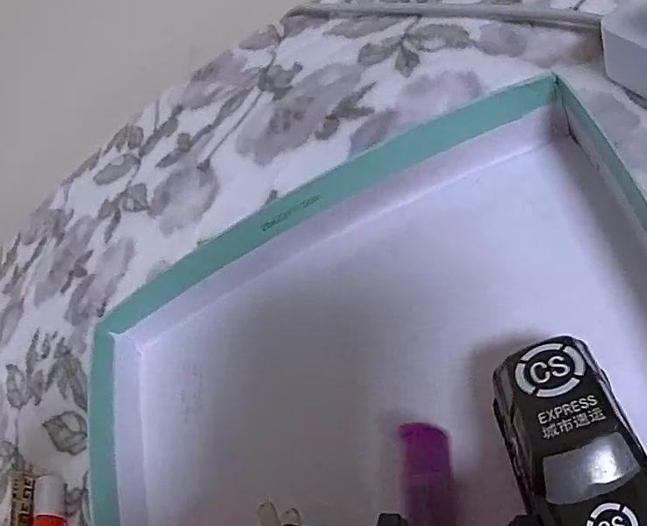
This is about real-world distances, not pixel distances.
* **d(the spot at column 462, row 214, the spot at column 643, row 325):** 8 cm
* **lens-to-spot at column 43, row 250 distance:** 40 cm
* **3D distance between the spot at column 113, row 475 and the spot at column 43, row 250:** 26 cm
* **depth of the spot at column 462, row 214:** 19 cm
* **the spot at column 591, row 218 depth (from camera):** 17 cm
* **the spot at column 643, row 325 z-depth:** 14 cm
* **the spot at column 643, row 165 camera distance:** 17 cm
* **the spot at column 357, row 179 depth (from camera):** 21 cm
